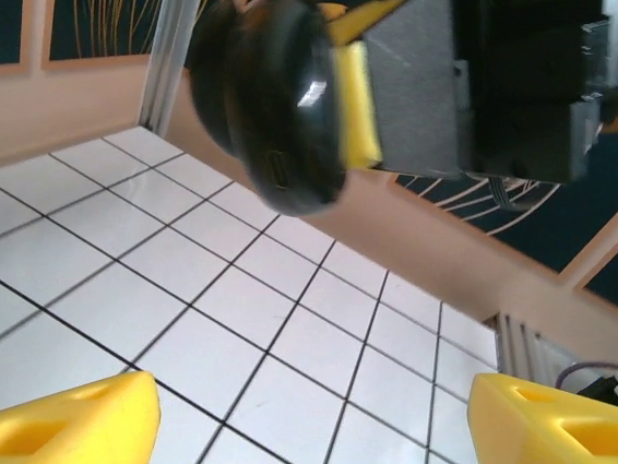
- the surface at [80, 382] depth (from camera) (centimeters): 36.1
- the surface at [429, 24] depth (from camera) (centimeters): 12.0
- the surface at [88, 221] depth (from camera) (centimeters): 51.8
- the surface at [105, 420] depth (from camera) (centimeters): 7.1
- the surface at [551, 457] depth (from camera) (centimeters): 6.3
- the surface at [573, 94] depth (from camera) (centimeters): 12.3
